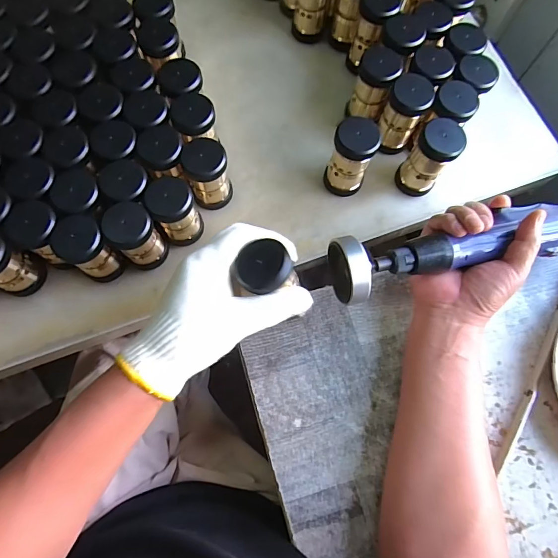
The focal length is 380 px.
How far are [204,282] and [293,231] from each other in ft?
0.556

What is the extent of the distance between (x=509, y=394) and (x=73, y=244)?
45.2cm

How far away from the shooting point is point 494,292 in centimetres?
34.4

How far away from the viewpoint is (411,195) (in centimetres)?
45.5

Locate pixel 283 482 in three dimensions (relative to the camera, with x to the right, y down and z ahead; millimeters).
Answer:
(5, 195, 363)

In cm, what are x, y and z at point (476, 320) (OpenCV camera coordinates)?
(18.1, 3.8, 34.8)

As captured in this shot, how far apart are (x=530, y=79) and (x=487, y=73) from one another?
320mm

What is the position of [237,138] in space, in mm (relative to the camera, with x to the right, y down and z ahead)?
(-51, -172, 464)

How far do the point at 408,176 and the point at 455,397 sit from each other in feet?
0.797

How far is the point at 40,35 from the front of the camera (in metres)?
0.420

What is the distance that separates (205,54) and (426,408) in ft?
1.623

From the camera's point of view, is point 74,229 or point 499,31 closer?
point 74,229

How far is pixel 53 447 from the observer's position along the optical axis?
0.264 meters

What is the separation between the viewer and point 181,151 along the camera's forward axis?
37.9cm

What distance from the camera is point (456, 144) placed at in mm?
379

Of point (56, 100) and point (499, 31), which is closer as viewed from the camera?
point (56, 100)

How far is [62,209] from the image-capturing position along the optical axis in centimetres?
35.5

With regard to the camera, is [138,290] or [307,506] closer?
[307,506]

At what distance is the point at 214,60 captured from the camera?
0.495 m

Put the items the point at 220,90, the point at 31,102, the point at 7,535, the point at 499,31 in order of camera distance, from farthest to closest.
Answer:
the point at 499,31
the point at 220,90
the point at 31,102
the point at 7,535

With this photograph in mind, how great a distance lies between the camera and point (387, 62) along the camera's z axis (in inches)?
15.96

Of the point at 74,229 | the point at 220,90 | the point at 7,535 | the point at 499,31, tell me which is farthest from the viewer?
the point at 499,31

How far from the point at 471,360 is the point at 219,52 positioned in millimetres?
480
